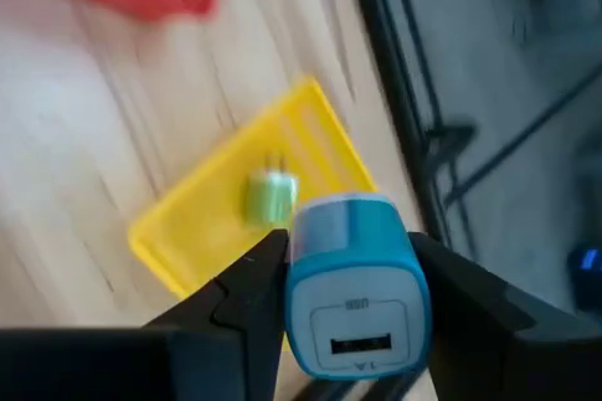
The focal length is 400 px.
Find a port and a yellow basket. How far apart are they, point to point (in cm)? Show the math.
Port: at (368, 344), depth ≈ 8.1 cm
Yellow basket: at (191, 235), depth ≈ 26.3 cm
Difference across the image ≈ 8.9 cm
Depth difference = 26.3 - 8.1 = 18.2 cm
Distance = sqrt(difference across the image^2 + depth difference^2) = sqrt(8.9^2 + 18.2^2) = 20.3 cm
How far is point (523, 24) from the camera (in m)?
2.61
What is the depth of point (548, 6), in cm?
270.4
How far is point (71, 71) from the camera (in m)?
0.23
